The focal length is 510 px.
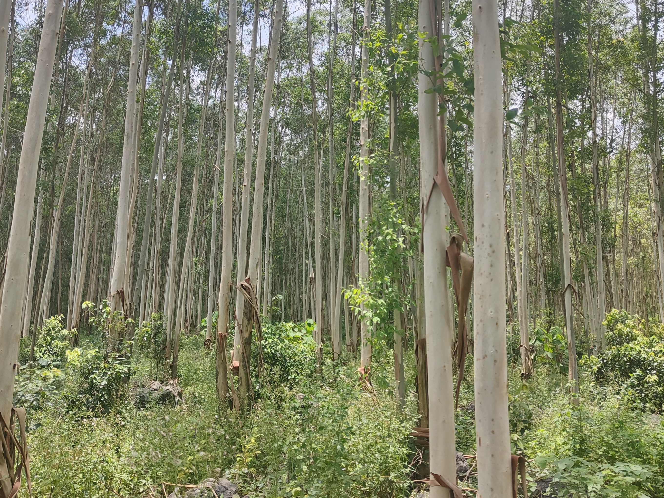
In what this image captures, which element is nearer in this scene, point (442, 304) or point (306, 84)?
point (442, 304)

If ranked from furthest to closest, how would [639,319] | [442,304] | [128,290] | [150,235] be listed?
[150,235], [639,319], [128,290], [442,304]

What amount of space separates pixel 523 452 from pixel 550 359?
689 cm

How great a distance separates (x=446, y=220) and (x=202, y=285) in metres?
22.1

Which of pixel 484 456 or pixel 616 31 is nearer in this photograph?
pixel 484 456

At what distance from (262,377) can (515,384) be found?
577 cm

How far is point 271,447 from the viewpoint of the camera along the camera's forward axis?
5068 millimetres

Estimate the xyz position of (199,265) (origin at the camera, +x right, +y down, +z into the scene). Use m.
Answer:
(-5.52, 0.65, 21.49)

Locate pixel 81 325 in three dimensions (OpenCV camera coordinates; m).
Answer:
(-8.50, 2.53, 17.66)

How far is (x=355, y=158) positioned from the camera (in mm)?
8839

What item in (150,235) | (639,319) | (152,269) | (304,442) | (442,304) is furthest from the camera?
(150,235)

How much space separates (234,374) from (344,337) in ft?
55.5

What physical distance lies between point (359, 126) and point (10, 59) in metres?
8.10

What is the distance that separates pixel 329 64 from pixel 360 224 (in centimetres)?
692

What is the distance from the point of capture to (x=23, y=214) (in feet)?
10.4

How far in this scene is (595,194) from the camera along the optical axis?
41.3ft

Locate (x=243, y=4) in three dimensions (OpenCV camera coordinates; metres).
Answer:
(-2.77, -7.64, 15.26)

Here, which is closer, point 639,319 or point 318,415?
point 318,415

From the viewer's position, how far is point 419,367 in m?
4.32

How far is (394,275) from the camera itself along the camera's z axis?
20.5 feet

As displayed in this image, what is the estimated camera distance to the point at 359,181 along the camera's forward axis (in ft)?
37.5

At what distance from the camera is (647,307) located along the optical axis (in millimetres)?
26631

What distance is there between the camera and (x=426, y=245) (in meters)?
2.93
